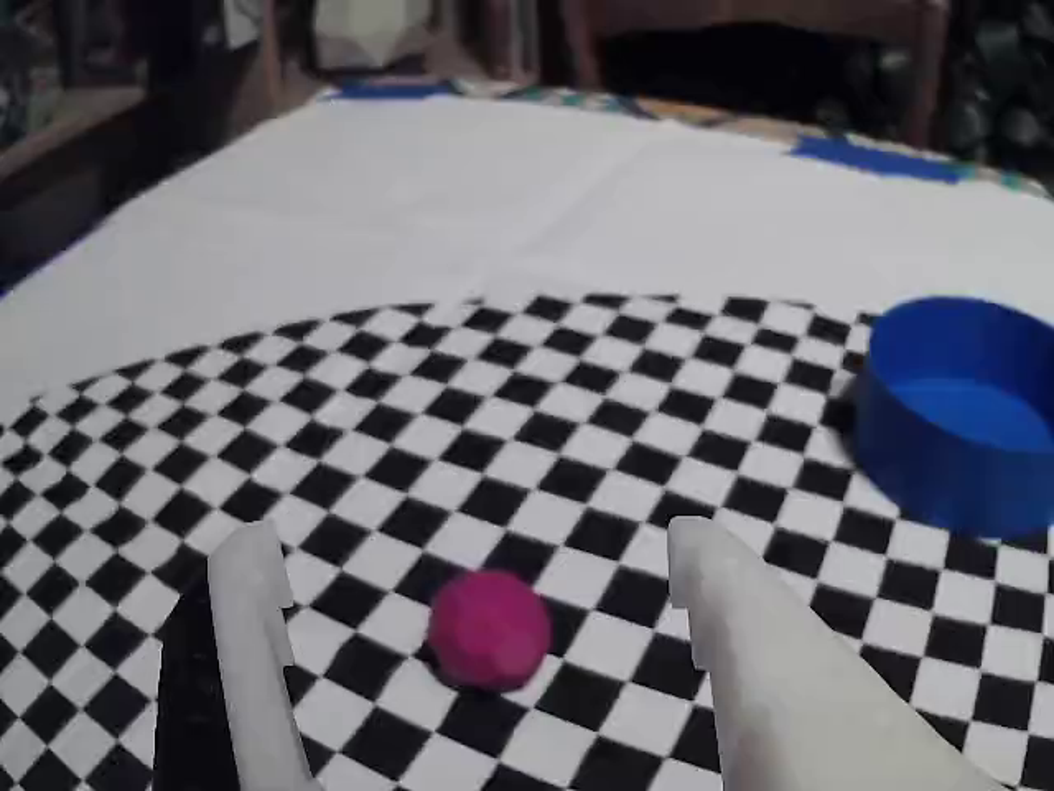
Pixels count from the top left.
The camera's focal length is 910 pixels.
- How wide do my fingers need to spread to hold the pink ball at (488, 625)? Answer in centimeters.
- Roughly 3.3 cm.
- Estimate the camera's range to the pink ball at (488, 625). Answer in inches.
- Roughly 9.0 in.
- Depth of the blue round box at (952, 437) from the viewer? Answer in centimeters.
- Roughly 27.3 cm.
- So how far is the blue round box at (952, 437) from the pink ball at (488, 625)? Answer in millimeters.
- Roughly 158 mm.
